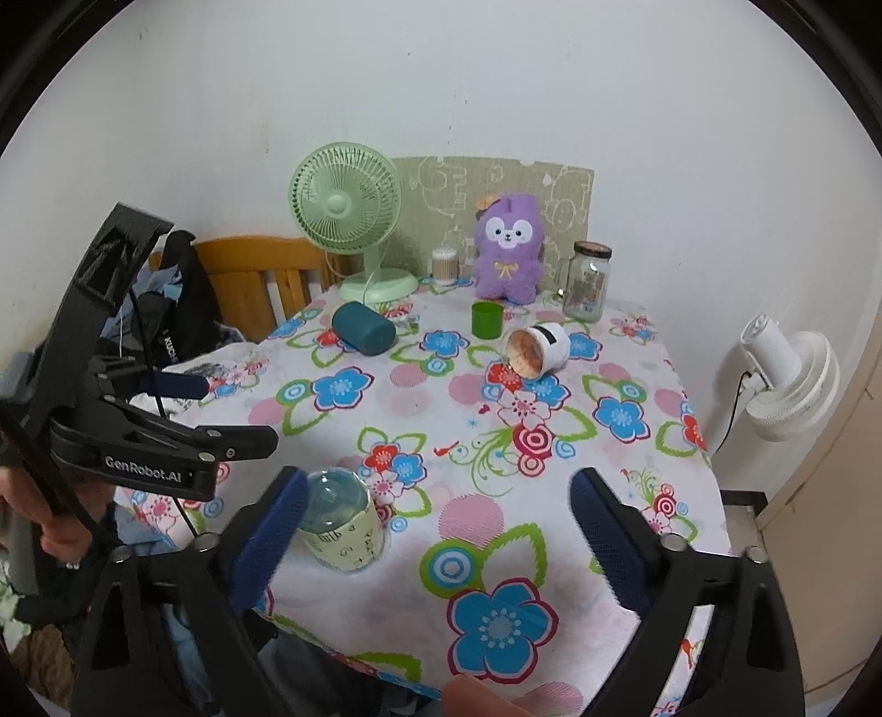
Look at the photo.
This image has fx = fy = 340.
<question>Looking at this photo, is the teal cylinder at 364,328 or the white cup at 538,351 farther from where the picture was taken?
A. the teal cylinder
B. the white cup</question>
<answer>A</answer>
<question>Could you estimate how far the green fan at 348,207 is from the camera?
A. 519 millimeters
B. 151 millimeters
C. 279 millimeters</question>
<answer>A</answer>
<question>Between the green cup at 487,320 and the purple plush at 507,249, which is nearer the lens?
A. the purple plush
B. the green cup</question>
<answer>B</answer>
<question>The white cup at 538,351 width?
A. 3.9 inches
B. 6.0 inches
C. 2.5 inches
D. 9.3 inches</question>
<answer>C</answer>
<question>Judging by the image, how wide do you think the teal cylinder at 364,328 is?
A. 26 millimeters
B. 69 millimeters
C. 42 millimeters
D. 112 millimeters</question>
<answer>B</answer>
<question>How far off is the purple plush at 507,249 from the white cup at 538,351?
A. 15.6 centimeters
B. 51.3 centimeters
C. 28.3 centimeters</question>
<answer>C</answer>
